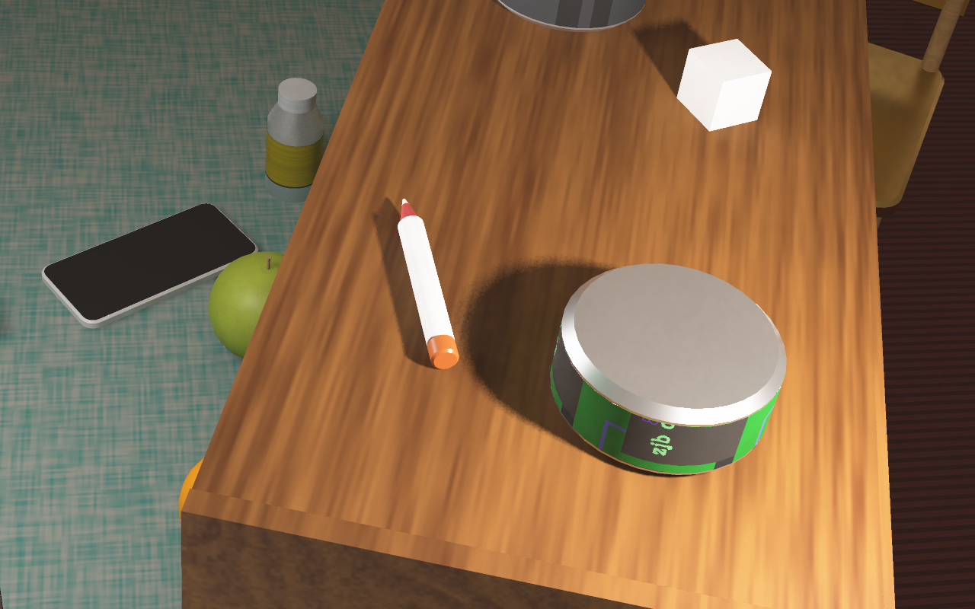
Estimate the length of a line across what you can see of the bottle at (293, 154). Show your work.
True span ≈ 10.4 cm
Edges: (291, 202), (298, 77)
Apparent span = √((298 − 291)² + (202 − 77)²) = 125 px
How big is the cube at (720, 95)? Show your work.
True span ≈ 4.7 cm
Edges: (711, 130), (736, 39)
Apparent span = √((736 − 711)² + (130 − 39)²) = 94 px
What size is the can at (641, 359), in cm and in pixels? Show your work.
True span ≈ 8.2 cm
Edges: (559, 331), (773, 406)
Apparent span = √((773 − 559)² + (406 − 331)²) = 227 px
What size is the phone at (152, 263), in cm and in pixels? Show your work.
True span ≈ 15.3 cm
Edges: (61, 301), (237, 228)
Apparent span = √((237 − 61)² + (301 − 228)²) = 191 px
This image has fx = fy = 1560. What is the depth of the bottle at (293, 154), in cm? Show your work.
Distance = focal length × true span / apparent span = 1560 × 10.4 / 125 = 129.8 cm
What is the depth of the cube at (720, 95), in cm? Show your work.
Distance = focal length × true span / apparent span = 1560 × 4.7 / 94 = 78.0 cm
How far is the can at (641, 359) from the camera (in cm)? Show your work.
Distance = focal length × true span / apparent span = 1560 × 8.2 / 227 = 56.4 cm
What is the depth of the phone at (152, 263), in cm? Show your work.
Distance = focal length × true span / apparent span = 1560 × 15.3 / 191 = 125.0 cm
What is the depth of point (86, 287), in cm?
115.8
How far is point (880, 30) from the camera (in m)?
3.429
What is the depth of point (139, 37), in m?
1.414
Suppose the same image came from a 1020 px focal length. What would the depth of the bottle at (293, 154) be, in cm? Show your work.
Distance = focal length × true span / apparent span = 1020 × 10.4 / 125 = 84.9 cm
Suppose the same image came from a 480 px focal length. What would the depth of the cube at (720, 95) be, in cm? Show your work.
Distance = focal length × true span / apparent span = 480 × 4.7 / 94 = 24.0 cm
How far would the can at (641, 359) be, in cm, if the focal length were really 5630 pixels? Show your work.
Distance = focal length × true span / apparent span = 5630 × 8.2 / 227 = 203.4 cm
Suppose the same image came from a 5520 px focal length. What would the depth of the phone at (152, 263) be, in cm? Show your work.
Distance = focal length × true span / apparent span = 5520 × 15.3 / 191 = 442.2 cm
